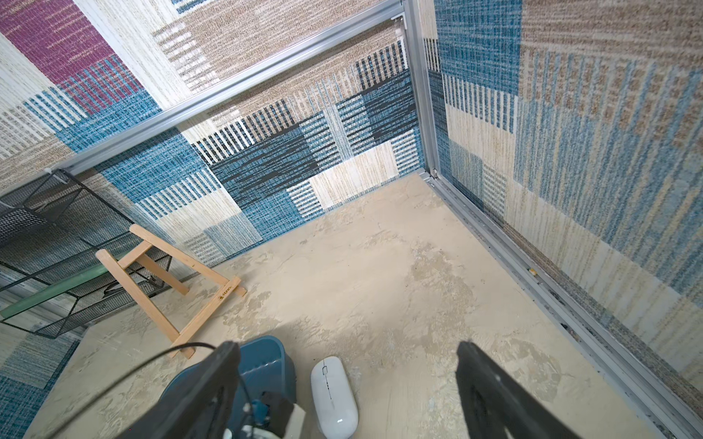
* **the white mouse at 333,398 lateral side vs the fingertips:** left
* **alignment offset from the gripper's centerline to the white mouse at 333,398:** left by 2.3 cm, then down by 30.4 cm
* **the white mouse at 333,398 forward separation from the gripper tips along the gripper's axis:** 15.5 cm
